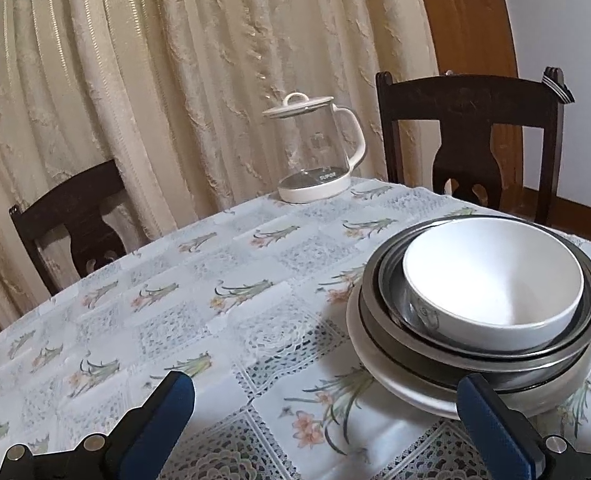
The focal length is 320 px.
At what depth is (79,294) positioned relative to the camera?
0.490m

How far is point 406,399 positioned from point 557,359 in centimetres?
8.5

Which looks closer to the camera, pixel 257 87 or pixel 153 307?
pixel 153 307

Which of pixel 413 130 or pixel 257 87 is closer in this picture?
pixel 257 87

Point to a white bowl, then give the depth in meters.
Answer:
(490, 282), 0.193 meters

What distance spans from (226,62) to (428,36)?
0.716m

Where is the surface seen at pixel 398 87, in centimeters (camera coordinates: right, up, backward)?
(21.0, 33.4, -61.4)

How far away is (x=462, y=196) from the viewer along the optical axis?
23.44 inches

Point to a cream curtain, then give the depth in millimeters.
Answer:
(113, 84), 597 millimeters

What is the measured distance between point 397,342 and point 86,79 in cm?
83.1

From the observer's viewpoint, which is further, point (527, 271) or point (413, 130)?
point (413, 130)

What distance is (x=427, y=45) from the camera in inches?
36.94

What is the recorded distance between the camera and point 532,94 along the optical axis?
1.311ft

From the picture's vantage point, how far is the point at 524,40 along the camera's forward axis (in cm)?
137.0

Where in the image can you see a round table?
(35, 345)

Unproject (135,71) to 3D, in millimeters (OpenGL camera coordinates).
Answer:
(-371, 396, -602)

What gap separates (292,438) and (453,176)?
1.938 feet

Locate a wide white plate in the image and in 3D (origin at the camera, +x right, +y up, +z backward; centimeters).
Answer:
(406, 387), at (6.0, -8.0, -15.5)

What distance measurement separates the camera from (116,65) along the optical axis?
1.924ft

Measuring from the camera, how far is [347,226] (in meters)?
0.454

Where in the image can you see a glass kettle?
(318,152)

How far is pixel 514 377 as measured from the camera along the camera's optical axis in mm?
114
